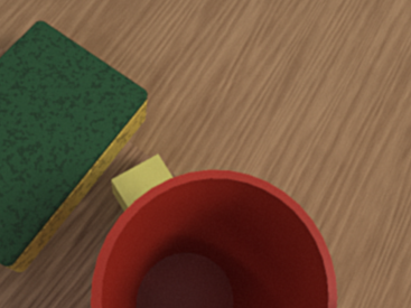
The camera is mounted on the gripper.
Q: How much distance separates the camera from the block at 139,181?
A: 25.2 cm
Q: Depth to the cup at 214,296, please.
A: 26.2 cm
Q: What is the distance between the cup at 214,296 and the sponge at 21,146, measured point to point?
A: 11.8 cm
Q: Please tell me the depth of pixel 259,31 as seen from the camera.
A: 31.9 cm
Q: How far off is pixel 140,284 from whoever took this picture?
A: 25.8 cm
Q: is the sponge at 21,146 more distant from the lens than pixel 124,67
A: No
